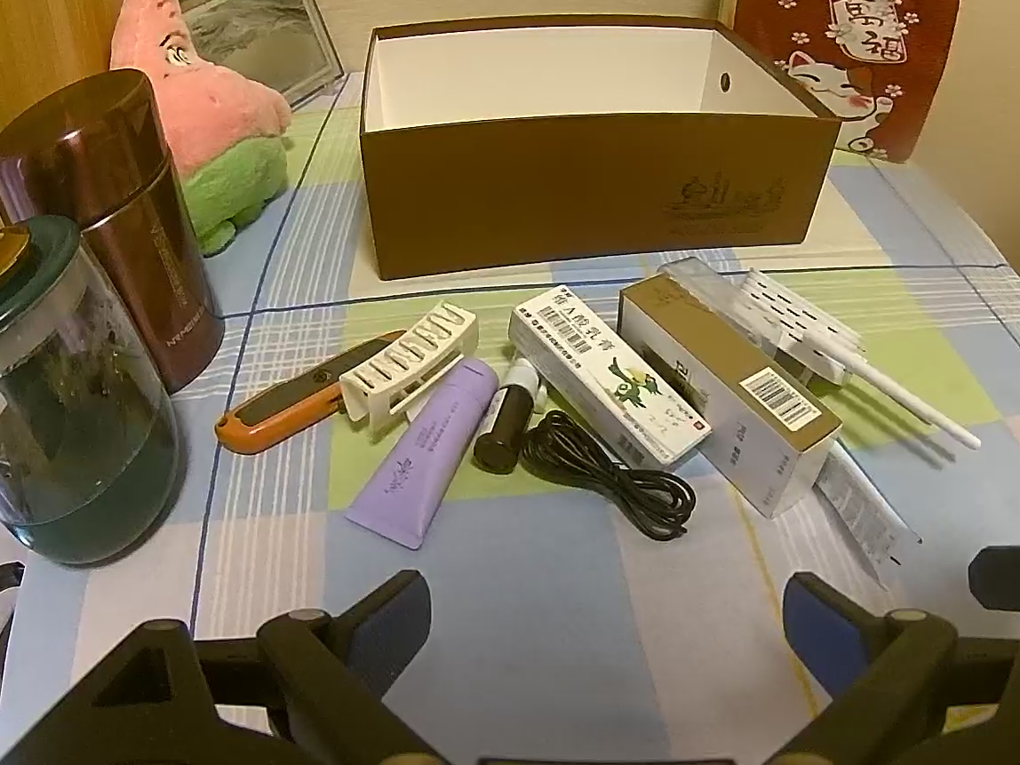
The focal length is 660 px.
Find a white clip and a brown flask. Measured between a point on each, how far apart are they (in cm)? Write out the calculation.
White clip: at (376, 390), depth: about 32.6 cm
Brown flask: at (84, 154), depth: about 24.1 cm
Difference in the image plane: about 19.4 cm
Depth difference = 32.6 - 24.1 = 8.5 cm
Total distance = sqrt(difference in the image plane^2 + depth difference^2) = sqrt(19.4^2 + 8.5^2) = 21.2 cm
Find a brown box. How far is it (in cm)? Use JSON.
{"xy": [534, 138], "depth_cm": 39.4}
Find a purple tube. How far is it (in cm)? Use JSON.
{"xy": [401, 498], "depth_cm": 32.6}
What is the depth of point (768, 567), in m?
0.33
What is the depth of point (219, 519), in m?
0.32
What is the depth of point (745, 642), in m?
0.30
